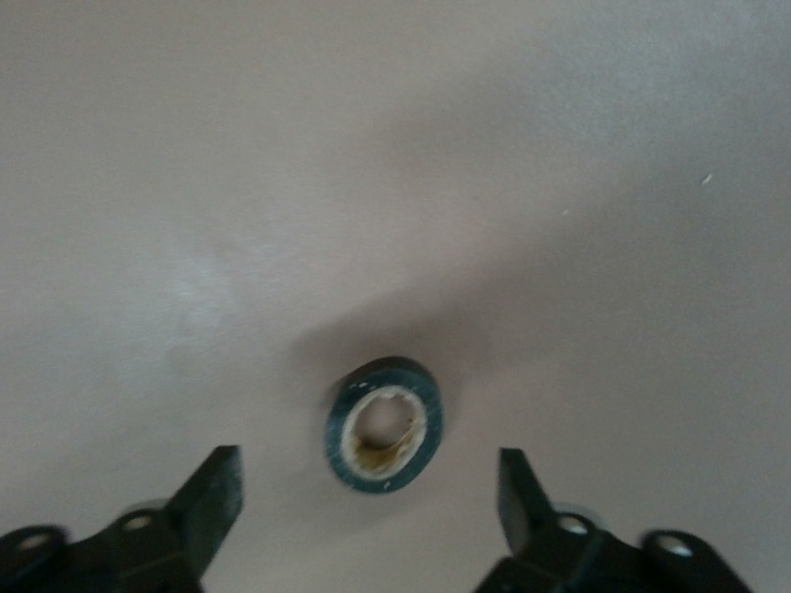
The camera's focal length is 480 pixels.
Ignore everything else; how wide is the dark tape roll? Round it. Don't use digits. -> five centimetres
